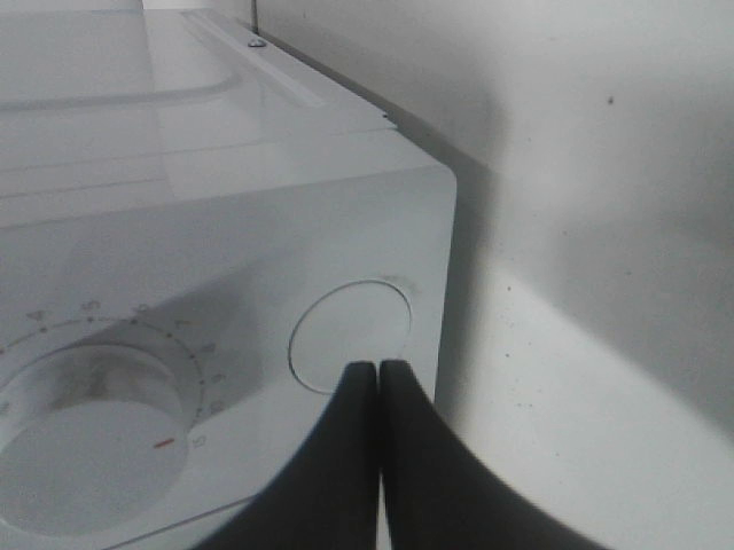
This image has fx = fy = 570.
Estimate how far from the lens the round button at x=350, y=332 is. In millimeters, please. Reply in plain English. The depth is 146 mm.
Report the depth difference of the point at x=235, y=438 with respect to the point at x=94, y=424. In millimeters, please. Reply in plain English. 36 mm farther.
What depth would a depth sensor at the camera report for the point at x=352, y=202 (millimeters)? Reply in plain English. Somewhere near 132 mm.
Determine whether the point at x=525, y=449 is located at a distance greater than 300 mm from the camera. No.
How much farther off is the point at x=598, y=354 than the point at x=15, y=469 (millimeters)? Reply in plain English. Approximately 29 mm.
How far off is the point at x=533, y=339 from whoever took this picture (millimeters)? Reply in plain English. The depth is 155 mm.
